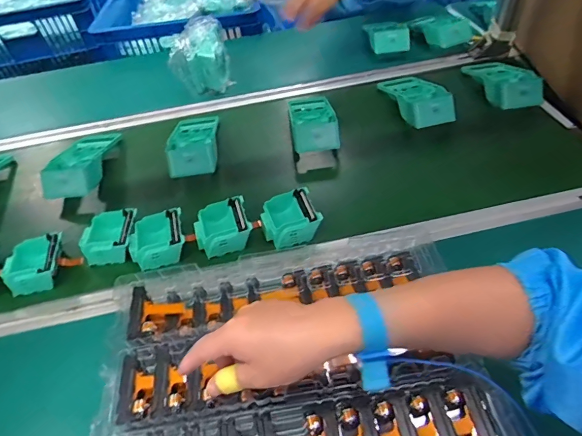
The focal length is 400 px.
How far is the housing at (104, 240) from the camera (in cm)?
59.7
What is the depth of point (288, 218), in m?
0.571
